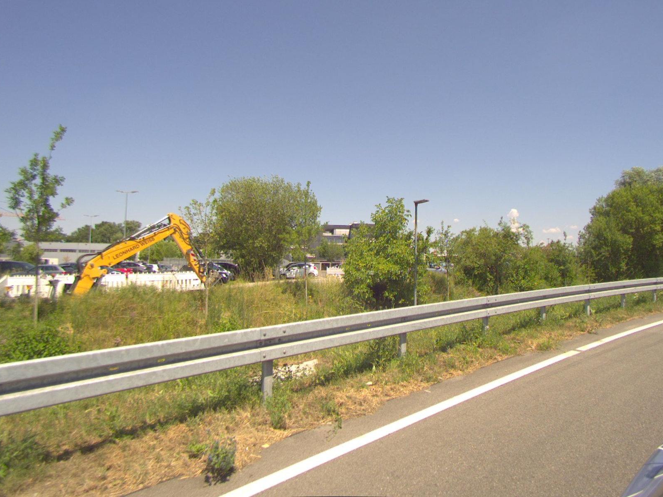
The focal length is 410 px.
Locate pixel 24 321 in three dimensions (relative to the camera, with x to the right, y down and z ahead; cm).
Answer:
(-720, 164, 984)

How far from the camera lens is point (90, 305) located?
11.3 m

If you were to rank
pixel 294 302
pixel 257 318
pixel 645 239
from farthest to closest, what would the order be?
1. pixel 645 239
2. pixel 294 302
3. pixel 257 318

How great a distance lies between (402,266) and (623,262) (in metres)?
27.0

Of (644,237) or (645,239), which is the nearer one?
(645,239)

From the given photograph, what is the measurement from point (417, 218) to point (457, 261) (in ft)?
25.5

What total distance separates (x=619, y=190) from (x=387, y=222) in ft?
106

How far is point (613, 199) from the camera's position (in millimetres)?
38084

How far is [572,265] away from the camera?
29214mm

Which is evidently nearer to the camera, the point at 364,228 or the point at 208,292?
the point at 208,292

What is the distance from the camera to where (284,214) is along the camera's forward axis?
31587 mm

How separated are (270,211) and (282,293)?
62.7 ft

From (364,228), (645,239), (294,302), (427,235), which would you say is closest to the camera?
(294,302)

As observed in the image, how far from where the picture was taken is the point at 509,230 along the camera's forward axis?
76.5 feet

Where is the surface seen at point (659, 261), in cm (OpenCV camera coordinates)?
(2948, 109, 3624)

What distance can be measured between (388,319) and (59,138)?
1210 cm

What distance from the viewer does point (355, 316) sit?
15290mm

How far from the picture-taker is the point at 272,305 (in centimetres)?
1431

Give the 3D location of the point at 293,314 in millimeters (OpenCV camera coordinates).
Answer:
(-1325, 2228, 14598)

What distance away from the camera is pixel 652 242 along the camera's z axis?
1330 inches

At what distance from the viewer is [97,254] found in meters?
15.7

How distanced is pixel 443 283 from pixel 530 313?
1306cm

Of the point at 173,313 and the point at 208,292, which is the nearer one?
the point at 173,313
